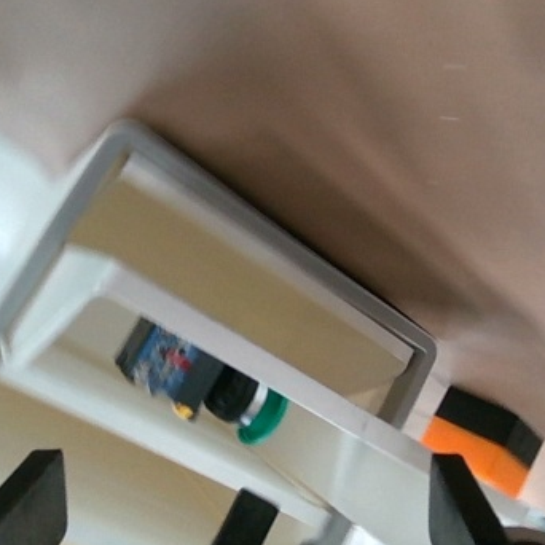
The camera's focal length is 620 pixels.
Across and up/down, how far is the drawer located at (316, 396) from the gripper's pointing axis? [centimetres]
It's 2.5 centimetres to the right and 2.2 centimetres down in the gripper's frame.
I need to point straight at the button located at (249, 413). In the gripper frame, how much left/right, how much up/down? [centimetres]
To center the button located at (249, 413) on the tool axis, the gripper moves 1.2 centimetres to the left and 5.4 centimetres down.
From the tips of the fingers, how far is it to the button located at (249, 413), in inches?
Estimated at 8.4 inches.
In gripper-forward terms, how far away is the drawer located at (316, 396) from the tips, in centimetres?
Something like 14.1 centimetres.
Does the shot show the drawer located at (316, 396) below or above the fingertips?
The drawer located at (316, 396) appears above the fingertips in the shot.
